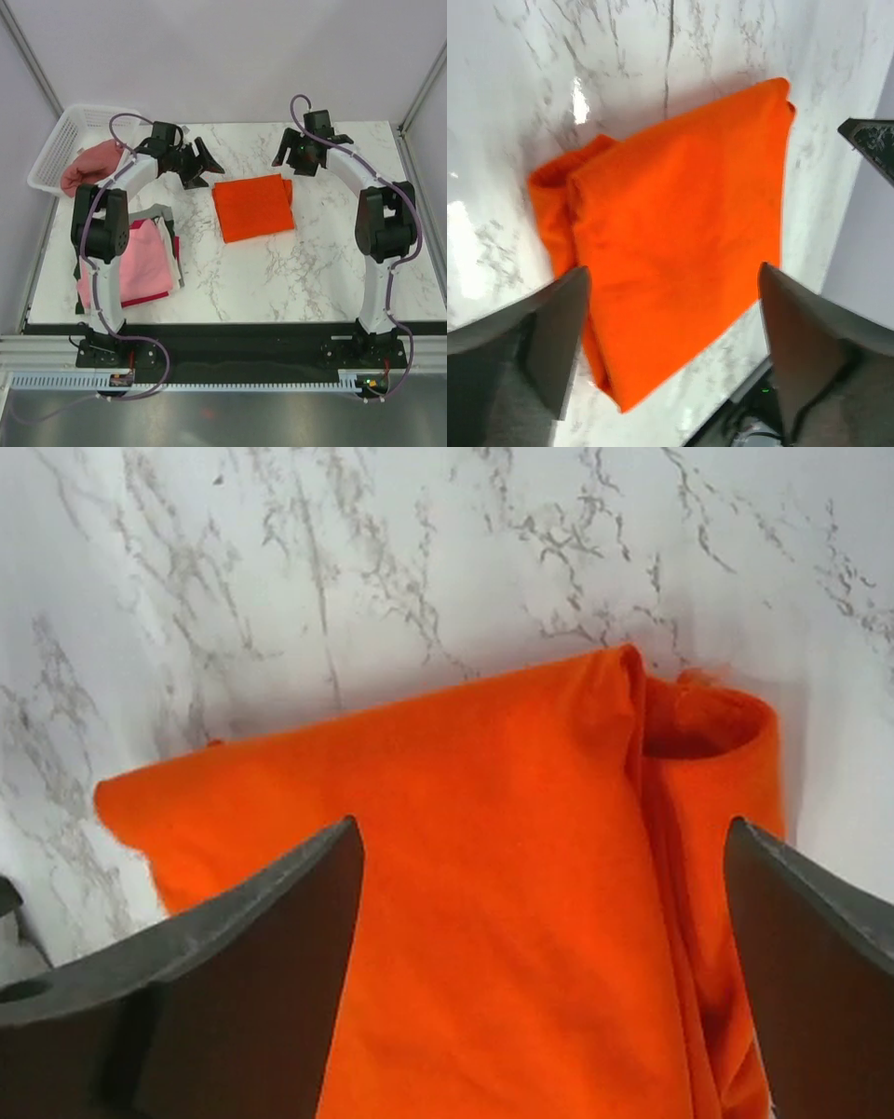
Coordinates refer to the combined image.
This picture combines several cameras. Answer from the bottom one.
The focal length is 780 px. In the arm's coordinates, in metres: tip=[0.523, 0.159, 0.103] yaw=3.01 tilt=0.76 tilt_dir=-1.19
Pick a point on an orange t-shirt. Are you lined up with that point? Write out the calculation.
Orange t-shirt: at (475, 774)
Spot straight below the gripper: (627, 777)
Error right in the image ≈ -0.043 m
Error up in the image ≈ -0.004 m
Image right, in the arm's axes = (cos(yaw), sin(yaw)) = (cos(3.01), sin(3.01)) = (-0.991, 0.131)
Image up, in the arm's axes = (-sin(yaw), cos(yaw)) = (-0.131, -0.991)
Move = error right × image right + error up × image up = -0.043 × (-0.991, 0.131) + (-0.004) × (-0.131, -0.991) = (0.043, -0.002) m
Target = tip + move = (0.523, 0.159) + (0.043, -0.002) = (0.566, 0.157) m
Distance to move = √(0.043² + (-0.002)²) = 0.043 m
Lined up (within 0.02 m)? 0.043 ≥ 0.02, so no
